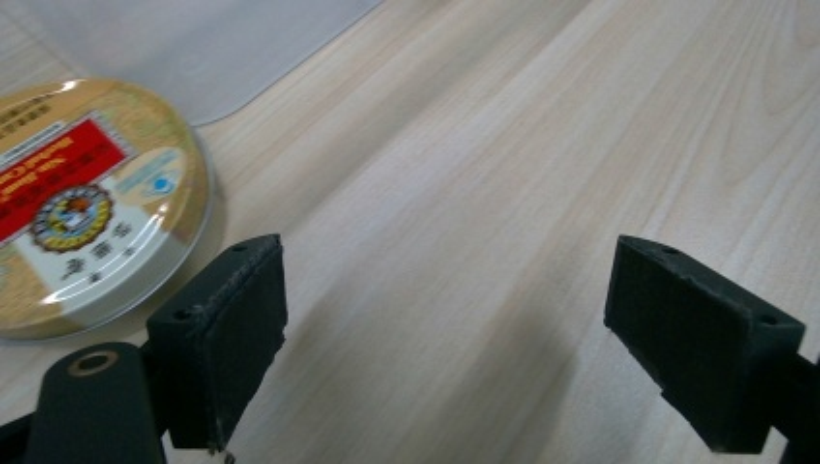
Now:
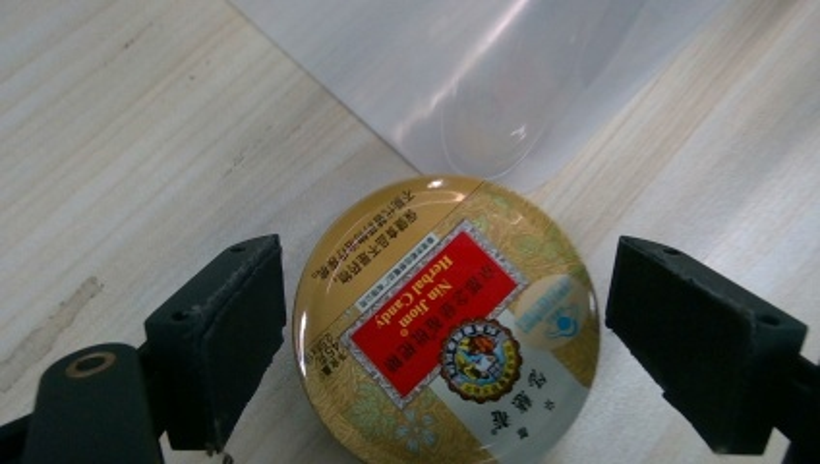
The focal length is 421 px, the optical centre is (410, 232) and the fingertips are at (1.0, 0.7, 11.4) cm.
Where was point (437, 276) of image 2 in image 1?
[53, 153]
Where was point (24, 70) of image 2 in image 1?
out of view
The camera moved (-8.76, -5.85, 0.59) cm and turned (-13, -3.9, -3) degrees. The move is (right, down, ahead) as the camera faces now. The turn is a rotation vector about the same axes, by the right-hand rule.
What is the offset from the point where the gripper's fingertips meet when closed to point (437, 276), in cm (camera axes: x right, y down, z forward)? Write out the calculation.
In image 1: (53, 153)
Lens distortion: small
Without the rotation = (53, 153) rotated by (13, 3.9, 3) degrees = (83, 36)
Shift in x = 83 - 437 = -354 px
Pixels from centre = 83 - 410 = -327 px
Depth = (focal length × move right - pixels from centre × move ahead) / shift = (421 × (-8.76) - (-327) × 0.59) / (-354) = (-3687.96 - (-192.93)) / (-354) = -3495.03 / (-354) = 9.9 cm
Right of the camera = (x - centre x) × depth / focal length = (437 - 410) × 9.9 / 421 = 0.6 cm
Down from the camera = (y - centre y) × depth / focal length = (276 - 232) × 9.9 / 421 = 1.0 cm
Offset = (right, down, depth) - fingertips = (0.6, 1.0, 9.9) - (1.0, 0.7, 11.4) = (-0.4, 0.3, -1.5) cm
Between the fingers? yes
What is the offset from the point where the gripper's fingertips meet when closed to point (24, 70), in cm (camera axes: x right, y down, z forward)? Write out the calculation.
In image 1: out of view, so can't triangulate
Estimated depth ≈ 13.7 cm
Right of the camera = (x - centre x) × depth / focal length = (24 - 410) × 13.7 / 421 = -12.6 cm
Down from the camera = (y - centre y) × depth / focal length = (70 - 232) × 13.7 / 421 = -5.3 cm
Offset = (right, down, depth) - fingertips = (-12.6, -5.3, 13.7) - (1.0, 0.7, 11.4) = (-13.6, -6.0, 2.3) cm
Between the fingers? no
